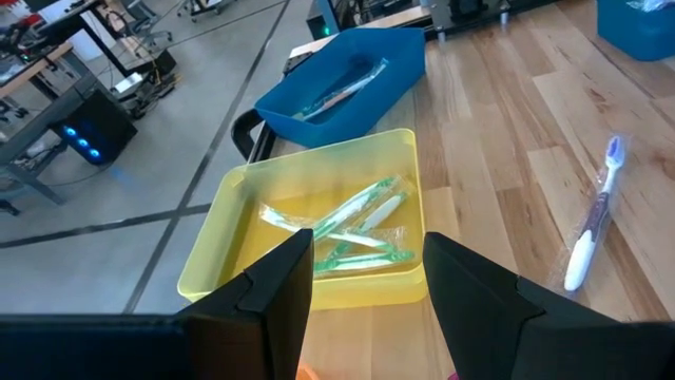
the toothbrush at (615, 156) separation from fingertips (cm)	34.0
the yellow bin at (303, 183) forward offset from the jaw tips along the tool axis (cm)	34.5
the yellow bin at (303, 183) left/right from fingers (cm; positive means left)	+6.1
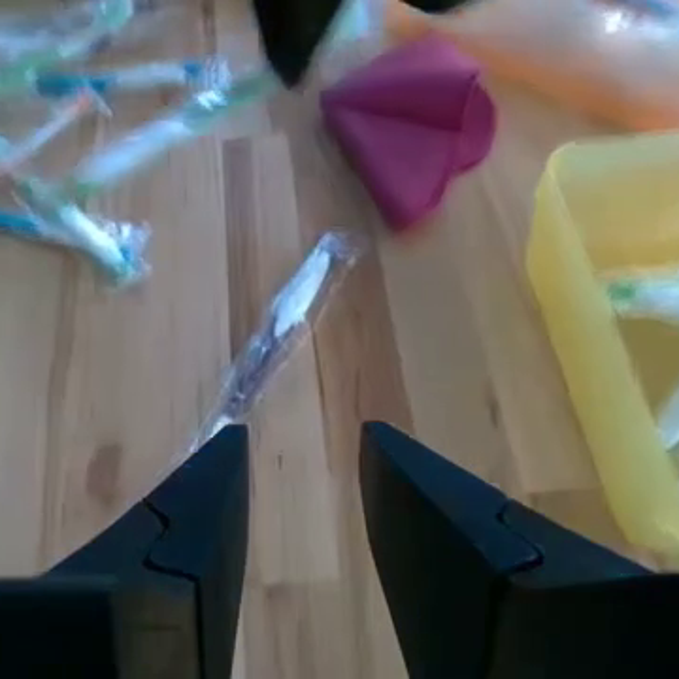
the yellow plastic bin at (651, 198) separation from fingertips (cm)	29.6
